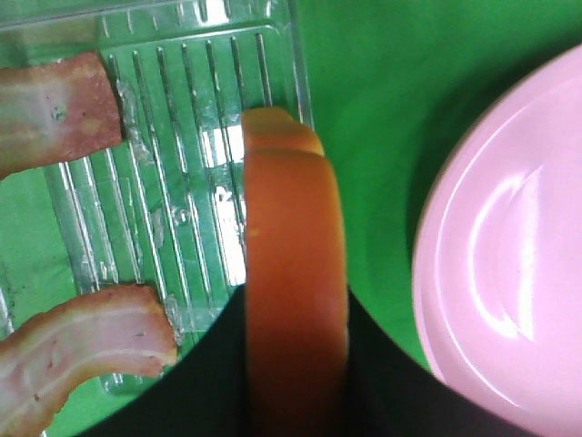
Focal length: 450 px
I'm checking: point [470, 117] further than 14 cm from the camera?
yes
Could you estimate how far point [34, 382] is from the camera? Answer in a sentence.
It's roughly 18.8 cm from the lens.
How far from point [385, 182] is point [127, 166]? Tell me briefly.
~12.1 cm
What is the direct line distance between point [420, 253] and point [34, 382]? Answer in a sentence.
It's about 17.0 cm.
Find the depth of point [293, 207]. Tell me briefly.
Close to 8.3 cm.
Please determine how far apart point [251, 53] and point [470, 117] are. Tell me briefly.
Around 10.2 cm, point to point.
